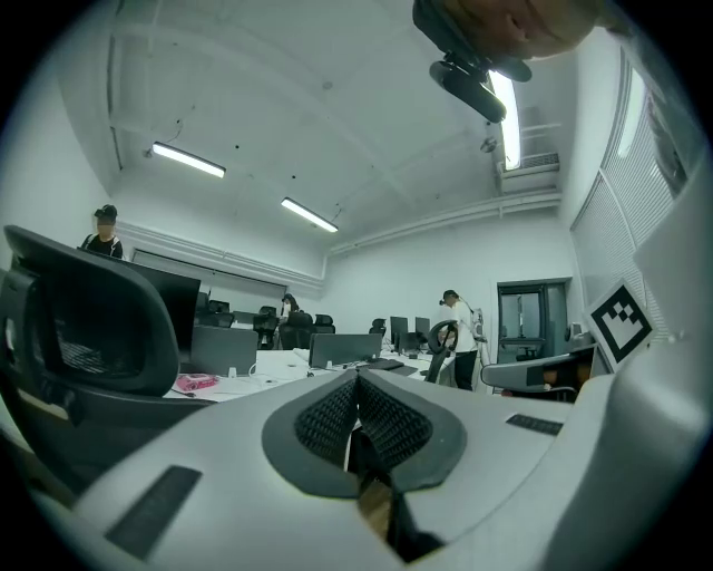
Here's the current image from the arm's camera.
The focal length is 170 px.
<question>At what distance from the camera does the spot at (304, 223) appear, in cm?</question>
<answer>388.3 cm</answer>
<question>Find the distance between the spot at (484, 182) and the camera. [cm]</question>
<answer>218.1 cm</answer>
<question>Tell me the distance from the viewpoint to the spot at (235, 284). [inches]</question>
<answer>131.7 in</answer>
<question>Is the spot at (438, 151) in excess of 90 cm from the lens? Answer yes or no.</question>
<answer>yes</answer>
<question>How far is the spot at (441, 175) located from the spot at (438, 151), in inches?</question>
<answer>20.8 in</answer>
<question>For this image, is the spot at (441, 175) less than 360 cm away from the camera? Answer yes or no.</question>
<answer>yes</answer>
